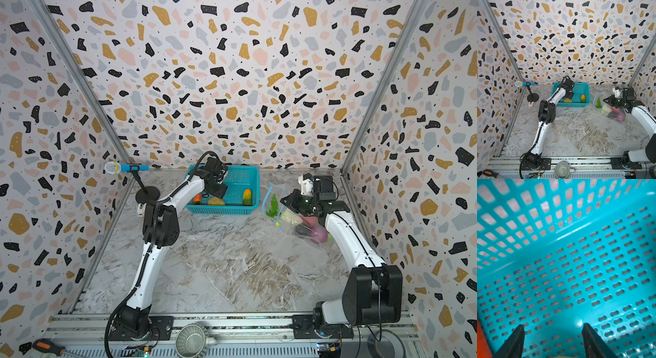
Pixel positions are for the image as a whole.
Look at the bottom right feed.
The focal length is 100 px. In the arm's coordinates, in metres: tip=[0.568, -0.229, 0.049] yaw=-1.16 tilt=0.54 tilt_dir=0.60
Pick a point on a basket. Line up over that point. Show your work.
Basket: pixel (551, 256)
Where the gripper would land: (554, 318)
Error right in the image ≈ -0.003 m
Error up in the image ≈ 0.071 m
Image right, in the arm's axes = (cos(yaw), sin(yaw)) = (cos(-1.16), sin(-1.16)) = (0.399, -0.917)
Image up, in the arm's axes = (-sin(yaw), cos(yaw)) = (0.917, 0.399)
Move = error right * image right + error up * image up = -0.003 * (0.399, -0.917) + 0.071 * (0.917, 0.399) = (0.064, 0.031) m
Target = tip + move = (0.568, -0.229) + (0.064, 0.031) = (0.632, -0.198) m
Length of the move = sqrt(0.064^2 + 0.031^2) = 0.071 m
Lined up before the move (within 0.02 m)? 0.071 >= 0.02, so no
